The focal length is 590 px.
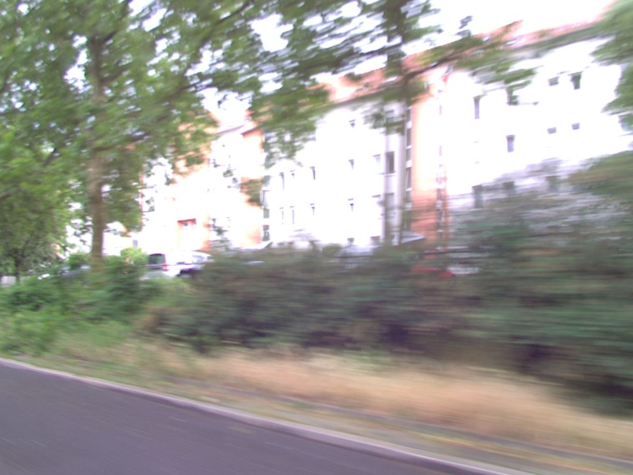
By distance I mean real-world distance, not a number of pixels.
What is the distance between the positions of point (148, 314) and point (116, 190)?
6.04m

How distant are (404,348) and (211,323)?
9.59 feet

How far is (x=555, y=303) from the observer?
5509 millimetres

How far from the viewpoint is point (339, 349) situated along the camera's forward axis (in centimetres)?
712

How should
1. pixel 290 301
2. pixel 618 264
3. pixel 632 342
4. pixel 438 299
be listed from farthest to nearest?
pixel 290 301 > pixel 438 299 > pixel 618 264 > pixel 632 342

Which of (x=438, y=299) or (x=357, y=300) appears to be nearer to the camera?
(x=438, y=299)

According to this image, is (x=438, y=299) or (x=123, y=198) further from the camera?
(x=123, y=198)

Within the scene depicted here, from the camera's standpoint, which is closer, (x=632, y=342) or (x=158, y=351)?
(x=632, y=342)

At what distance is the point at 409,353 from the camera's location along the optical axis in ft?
22.1

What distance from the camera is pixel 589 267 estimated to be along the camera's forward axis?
5664 mm

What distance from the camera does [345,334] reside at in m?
7.70

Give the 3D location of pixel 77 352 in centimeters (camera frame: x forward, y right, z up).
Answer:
(996, -403, -189)

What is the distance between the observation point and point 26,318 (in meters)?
11.6

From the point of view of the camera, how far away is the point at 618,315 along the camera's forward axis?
4699 mm

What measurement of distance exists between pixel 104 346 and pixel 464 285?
6398 millimetres

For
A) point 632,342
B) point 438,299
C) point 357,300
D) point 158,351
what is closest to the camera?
point 632,342

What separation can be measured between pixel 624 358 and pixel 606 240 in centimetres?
95

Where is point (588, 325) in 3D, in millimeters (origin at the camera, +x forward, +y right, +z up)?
(4776, 2264, -710)

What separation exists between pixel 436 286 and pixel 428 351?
0.76m

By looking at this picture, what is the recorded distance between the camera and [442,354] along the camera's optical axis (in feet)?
21.0

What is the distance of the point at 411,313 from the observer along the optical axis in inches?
247

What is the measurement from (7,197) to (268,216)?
31.7 meters

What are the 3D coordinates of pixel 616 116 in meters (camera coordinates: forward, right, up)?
(5.77, 2.96, 1.15)
